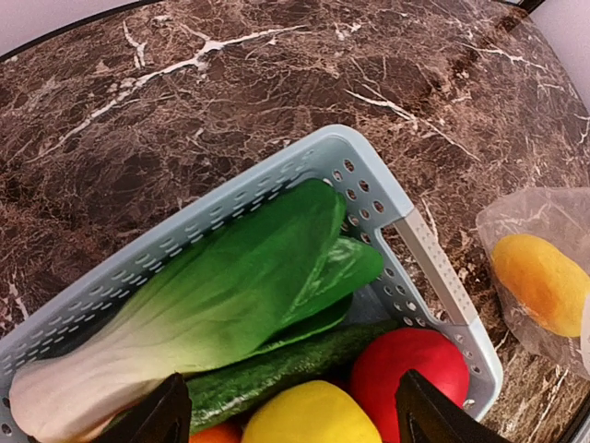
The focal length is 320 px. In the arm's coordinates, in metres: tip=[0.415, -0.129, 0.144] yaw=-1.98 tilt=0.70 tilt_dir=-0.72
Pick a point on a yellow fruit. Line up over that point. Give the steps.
Yellow fruit: at (314, 411)
Spot straight below the gripper: (261, 355)
Gap right in the picture ≈ 0.023 m
Gap up in the picture ≈ -0.028 m
Picture right, in the arm's axes = (cos(yaw), sin(yaw)) = (cos(-1.98), sin(-1.98)) = (-0.398, -0.917)
Picture up, in the arm's axes = (-sin(yaw), cos(yaw)) = (0.917, -0.398)
Move = gap right · picture right + gap up · picture up = 0.023 · (-0.398, -0.917) + (-0.028) · (0.917, -0.398) = (-0.035, -0.010) m
Target = tip + move = (0.415, -0.129) + (-0.035, -0.010) = (0.380, -0.139) m
Distance to move = √((-0.035)² + (-0.010)²) = 0.036 m
Lined up to begin with (within 0.02 m)? 0.036 ≥ 0.02, so no
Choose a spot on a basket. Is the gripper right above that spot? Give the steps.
Basket: at (335, 154)
Spot straight below the gripper: (261, 355)
Gap right in the picture ≈ 0.040 m
Gap up in the picture ≈ 0.110 m
Picture right, in the arm's axes = (cos(yaw), sin(yaw)) = (cos(-1.98), sin(-1.98)) = (-0.398, -0.917)
Picture up, in the arm's axes = (-sin(yaw), cos(yaw)) = (0.917, -0.398)
Move = gap right · picture right + gap up · picture up = 0.040 · (-0.398, -0.917) + 0.110 · (0.917, -0.398) = (0.085, -0.080) m
Target = tip + move = (0.415, -0.129) + (0.085, -0.080) = (0.500, -0.209) m
Distance to move = √(0.085² + (-0.080)²) = 0.117 m
Lined up (within 0.02 m)? 0.117 ≥ 0.02, so no
